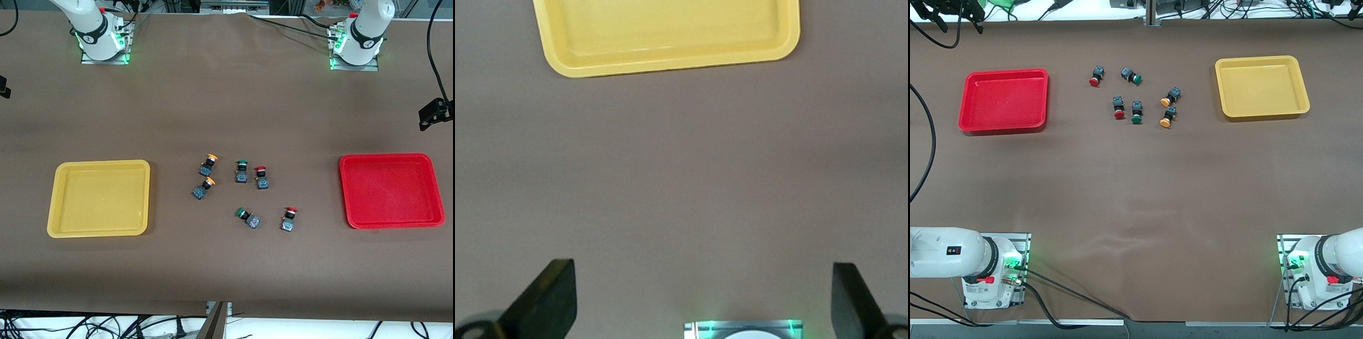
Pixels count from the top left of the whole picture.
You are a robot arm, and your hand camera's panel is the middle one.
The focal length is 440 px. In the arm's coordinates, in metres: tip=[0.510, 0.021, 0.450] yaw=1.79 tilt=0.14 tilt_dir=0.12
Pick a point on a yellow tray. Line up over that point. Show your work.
Yellow tray: at (784, 47)
Going straight down, the gripper lands at: (730, 70)
Gap right in the picture ≈ 0.072 m
Gap up in the picture ≈ 0.032 m
Picture right, in the arm's axes = (cos(yaw), sin(yaw)) = (cos(1.79), sin(1.79)) = (-0.217, 0.976)
Picture up, in the arm's axes = (-sin(yaw), cos(yaw)) = (-0.976, -0.217)
Move = gap right * picture right + gap up * picture up = 0.072 * (-0.217, 0.976) + 0.032 * (-0.976, -0.217) = (-0.047, 0.063) m
New position = tip + move = (0.510, 0.021) + (-0.047, 0.063) = (0.463, 0.084) m
Distance to move = sqrt((-0.047)^2 + 0.063^2) = 0.079 m
Lined up to begin with (within 0.02 m)? 0.079 >= 0.02, so no
